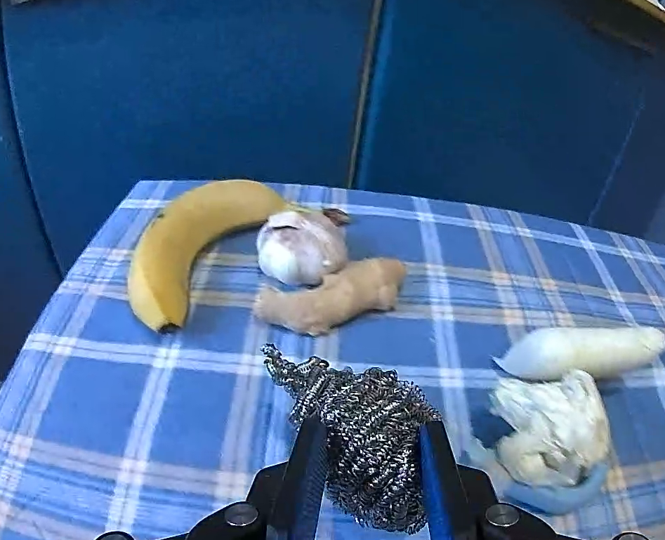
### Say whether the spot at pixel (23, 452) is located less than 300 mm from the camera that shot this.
yes

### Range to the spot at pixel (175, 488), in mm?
about 163 mm

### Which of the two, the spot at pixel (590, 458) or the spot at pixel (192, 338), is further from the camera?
the spot at pixel (192, 338)

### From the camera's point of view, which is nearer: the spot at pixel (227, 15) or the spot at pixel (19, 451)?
the spot at pixel (19, 451)

